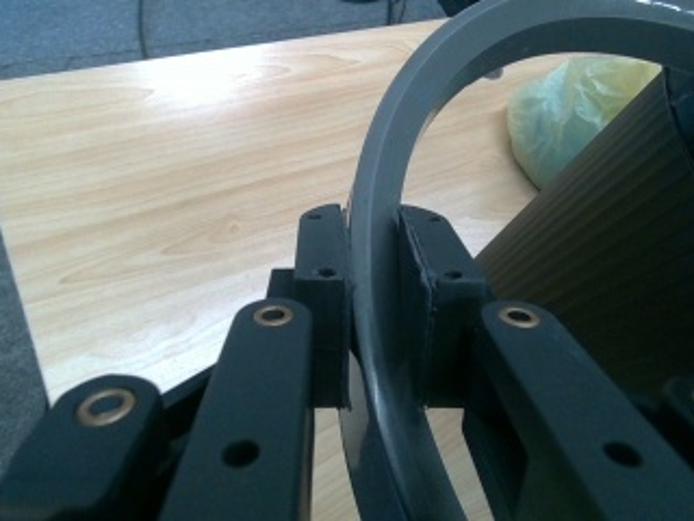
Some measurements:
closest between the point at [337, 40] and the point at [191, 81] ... the point at [191, 81]
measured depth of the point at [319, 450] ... 14 inches
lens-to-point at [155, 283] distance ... 14 inches
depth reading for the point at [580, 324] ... 11 inches
